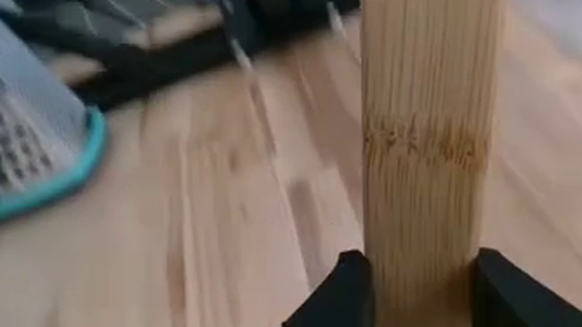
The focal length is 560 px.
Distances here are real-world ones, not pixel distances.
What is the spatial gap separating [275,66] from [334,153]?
0.567 feet

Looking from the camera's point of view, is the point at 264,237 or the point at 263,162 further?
the point at 263,162

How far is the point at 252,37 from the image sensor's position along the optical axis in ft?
2.04

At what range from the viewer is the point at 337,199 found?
43.0 centimetres

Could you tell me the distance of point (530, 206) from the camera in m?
0.36

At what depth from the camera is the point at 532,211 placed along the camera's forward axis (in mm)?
355

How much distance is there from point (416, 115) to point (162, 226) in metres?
0.41

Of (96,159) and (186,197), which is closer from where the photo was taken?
(186,197)

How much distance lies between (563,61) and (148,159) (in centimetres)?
38.7

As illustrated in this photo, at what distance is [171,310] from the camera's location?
1.348 ft

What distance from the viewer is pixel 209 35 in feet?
2.19

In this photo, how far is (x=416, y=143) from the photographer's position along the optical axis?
0.09 m

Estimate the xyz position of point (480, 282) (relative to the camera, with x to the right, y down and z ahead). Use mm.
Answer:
(31, 19, 88)

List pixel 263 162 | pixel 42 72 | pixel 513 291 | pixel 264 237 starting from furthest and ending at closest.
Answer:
pixel 42 72 → pixel 263 162 → pixel 264 237 → pixel 513 291

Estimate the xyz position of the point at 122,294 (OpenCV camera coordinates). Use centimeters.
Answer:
(-12.4, 9.8, 44.0)

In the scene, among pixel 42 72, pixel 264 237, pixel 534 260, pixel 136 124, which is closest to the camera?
pixel 534 260

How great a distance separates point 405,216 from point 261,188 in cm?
38.0

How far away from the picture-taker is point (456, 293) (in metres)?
0.10

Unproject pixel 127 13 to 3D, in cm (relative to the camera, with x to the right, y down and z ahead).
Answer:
(-22.7, -21.3, 84.3)

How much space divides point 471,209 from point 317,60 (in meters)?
0.51

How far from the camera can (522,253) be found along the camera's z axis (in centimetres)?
33.5

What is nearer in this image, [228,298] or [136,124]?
[228,298]

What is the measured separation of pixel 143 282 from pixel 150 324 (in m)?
0.04
